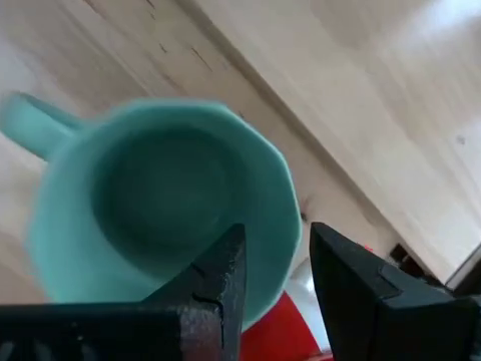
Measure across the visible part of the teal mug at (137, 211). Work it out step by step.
Physical size ≈ 8.7 cm
Endpoints: (33, 207), (300, 218)
Size in the image = √((300 − 33)² + (218 − 207)²) = 267 px
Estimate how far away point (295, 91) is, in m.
0.16
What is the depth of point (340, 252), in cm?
8.1
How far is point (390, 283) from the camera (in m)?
0.07
